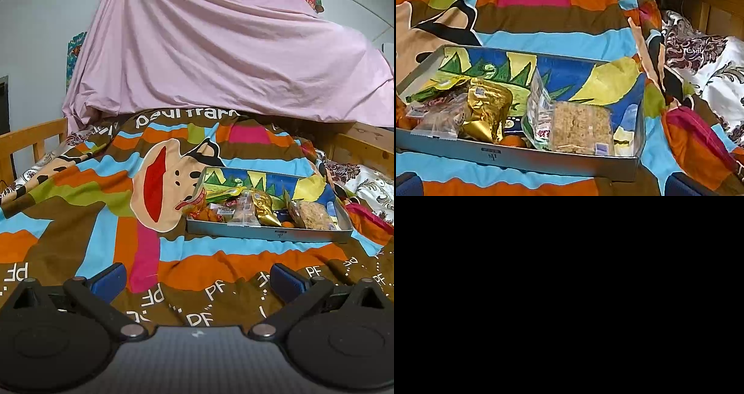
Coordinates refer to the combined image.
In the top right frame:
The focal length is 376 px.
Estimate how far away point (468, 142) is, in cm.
42.4
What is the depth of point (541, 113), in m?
0.47
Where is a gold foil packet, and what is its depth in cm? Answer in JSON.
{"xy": [486, 113], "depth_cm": 46.9}
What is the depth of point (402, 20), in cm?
65.9
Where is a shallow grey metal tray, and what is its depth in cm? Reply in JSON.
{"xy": [499, 155], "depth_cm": 42.2}
